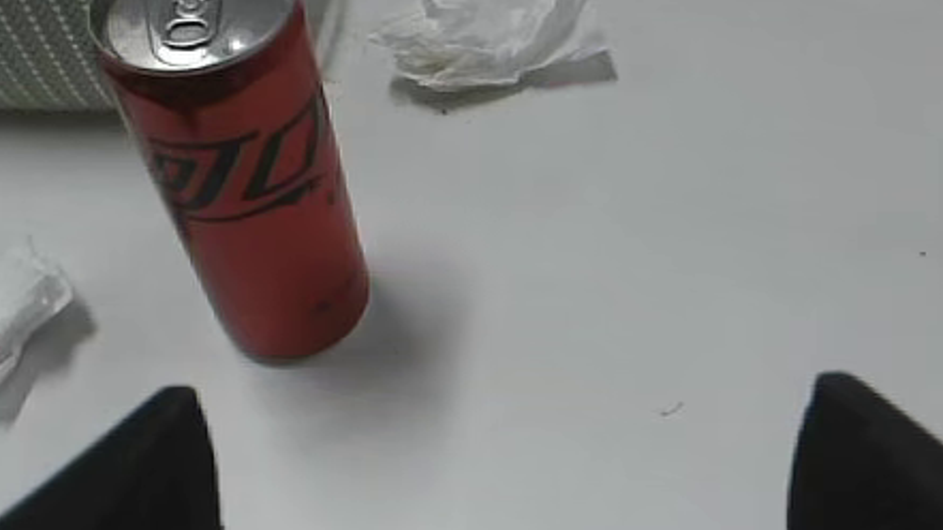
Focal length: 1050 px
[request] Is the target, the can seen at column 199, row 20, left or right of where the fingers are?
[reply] Horizontally, the can seen at column 199, row 20 is offset from the gripper to the left.
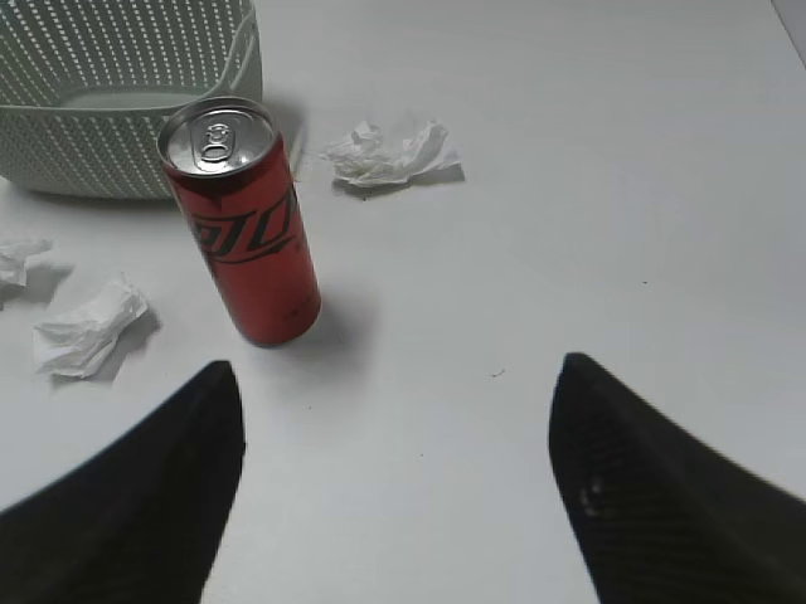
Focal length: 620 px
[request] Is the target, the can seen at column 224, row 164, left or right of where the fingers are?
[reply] Horizontally, the can seen at column 224, row 164 is offset from the gripper to the left.
